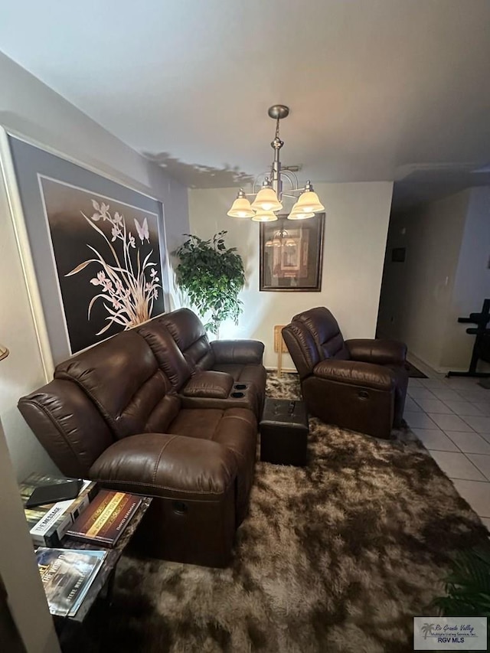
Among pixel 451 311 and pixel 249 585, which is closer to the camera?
pixel 249 585

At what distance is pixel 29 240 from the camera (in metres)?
1.31

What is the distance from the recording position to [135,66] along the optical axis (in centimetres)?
121

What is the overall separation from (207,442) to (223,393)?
2.21 ft

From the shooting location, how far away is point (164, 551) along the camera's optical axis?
135cm

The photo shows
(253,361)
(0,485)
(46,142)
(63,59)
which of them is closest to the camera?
(0,485)

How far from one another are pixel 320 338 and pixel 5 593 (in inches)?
96.5

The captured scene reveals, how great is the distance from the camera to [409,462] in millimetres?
2041

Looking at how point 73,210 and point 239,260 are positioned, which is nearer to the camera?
point 73,210

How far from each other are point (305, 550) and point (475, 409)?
8.00 ft

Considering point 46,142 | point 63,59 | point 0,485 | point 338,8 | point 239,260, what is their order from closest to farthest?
point 0,485
point 338,8
point 63,59
point 46,142
point 239,260

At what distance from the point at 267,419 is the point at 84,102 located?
222cm

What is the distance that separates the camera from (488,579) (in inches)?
33.2

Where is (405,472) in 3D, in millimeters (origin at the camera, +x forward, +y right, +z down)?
(1949, 1150, 1048)

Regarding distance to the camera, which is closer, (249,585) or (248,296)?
(249,585)

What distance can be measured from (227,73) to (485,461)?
3.00m

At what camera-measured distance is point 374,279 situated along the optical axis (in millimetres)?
3295

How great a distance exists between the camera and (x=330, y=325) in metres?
2.87

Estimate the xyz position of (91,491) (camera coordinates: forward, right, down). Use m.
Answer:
(1.17, -0.66, 0.71)

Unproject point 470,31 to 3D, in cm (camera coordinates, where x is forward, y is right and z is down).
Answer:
(103, 85, -111)

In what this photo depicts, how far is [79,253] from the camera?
1623mm

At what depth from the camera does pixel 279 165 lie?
5.58ft

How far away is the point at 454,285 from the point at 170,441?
382 centimetres
